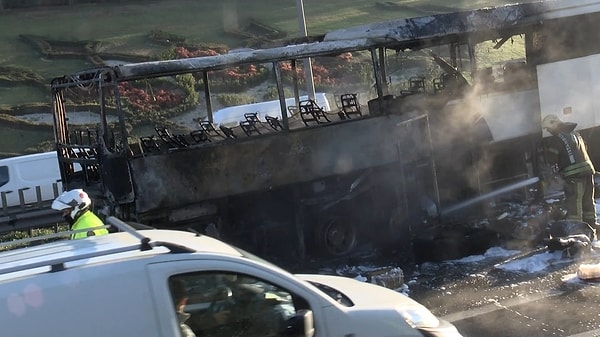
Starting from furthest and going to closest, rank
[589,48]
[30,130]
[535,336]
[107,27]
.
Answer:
1. [107,27]
2. [30,130]
3. [589,48]
4. [535,336]

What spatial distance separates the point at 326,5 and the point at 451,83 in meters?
36.6

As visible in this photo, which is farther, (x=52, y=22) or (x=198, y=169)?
(x=52, y=22)

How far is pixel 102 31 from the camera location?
38.8m

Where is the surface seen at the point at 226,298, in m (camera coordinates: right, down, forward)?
(-0.38, 0.68, 3.49)

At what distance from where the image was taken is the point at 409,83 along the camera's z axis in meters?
10.9

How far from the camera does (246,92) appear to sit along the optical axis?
28.3 metres

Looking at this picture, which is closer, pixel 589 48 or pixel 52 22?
pixel 589 48

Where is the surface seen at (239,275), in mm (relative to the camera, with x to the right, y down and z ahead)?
(-319, 564, 3516)

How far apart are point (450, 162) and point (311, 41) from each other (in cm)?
305

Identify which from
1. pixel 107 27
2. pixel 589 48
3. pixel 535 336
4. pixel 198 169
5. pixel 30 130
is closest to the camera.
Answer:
pixel 535 336

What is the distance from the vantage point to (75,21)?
40.5 meters

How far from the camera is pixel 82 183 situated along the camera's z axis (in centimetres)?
983

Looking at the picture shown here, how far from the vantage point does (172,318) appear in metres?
3.21

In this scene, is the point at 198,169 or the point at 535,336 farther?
the point at 198,169

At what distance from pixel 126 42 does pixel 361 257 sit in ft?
95.6

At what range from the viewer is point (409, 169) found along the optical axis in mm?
9758

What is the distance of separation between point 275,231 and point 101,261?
6211mm

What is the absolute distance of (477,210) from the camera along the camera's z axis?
10727mm

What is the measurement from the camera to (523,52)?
1202cm

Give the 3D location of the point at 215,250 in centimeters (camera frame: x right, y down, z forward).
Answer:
(-46, 45, 363)

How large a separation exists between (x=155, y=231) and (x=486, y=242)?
614cm

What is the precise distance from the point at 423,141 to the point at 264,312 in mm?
6658
